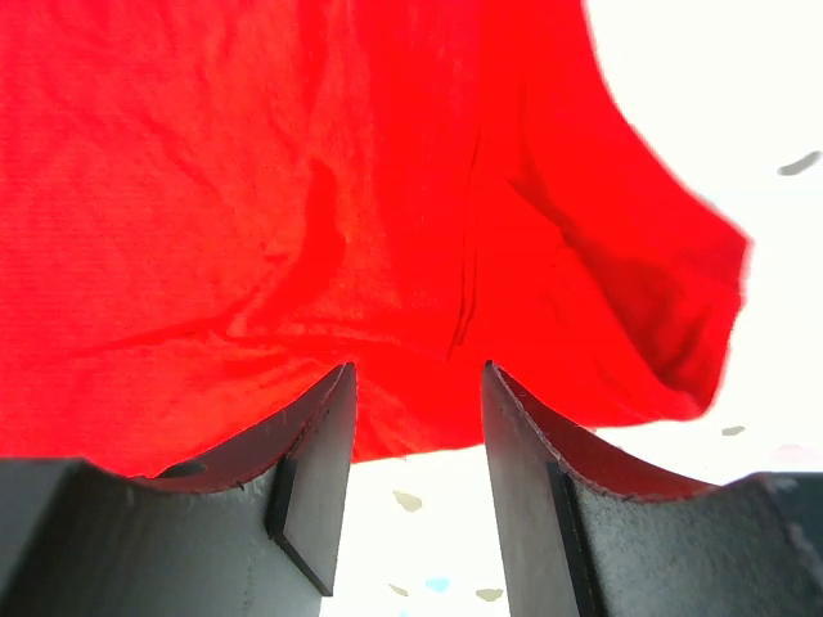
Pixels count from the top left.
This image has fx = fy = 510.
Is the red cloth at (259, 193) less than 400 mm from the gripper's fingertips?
Yes.
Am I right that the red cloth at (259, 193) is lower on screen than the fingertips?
No.
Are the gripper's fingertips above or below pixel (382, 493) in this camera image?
Above.
